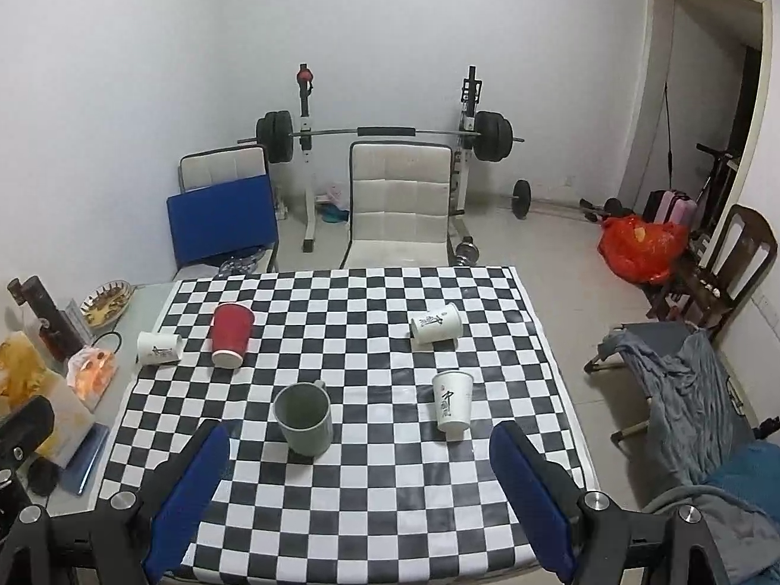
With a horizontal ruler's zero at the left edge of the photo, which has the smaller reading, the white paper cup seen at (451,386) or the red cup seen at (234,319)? The red cup
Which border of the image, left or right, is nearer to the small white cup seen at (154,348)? Left
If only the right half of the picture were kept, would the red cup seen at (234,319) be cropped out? Yes
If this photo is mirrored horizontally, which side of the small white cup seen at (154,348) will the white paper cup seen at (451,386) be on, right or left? Left
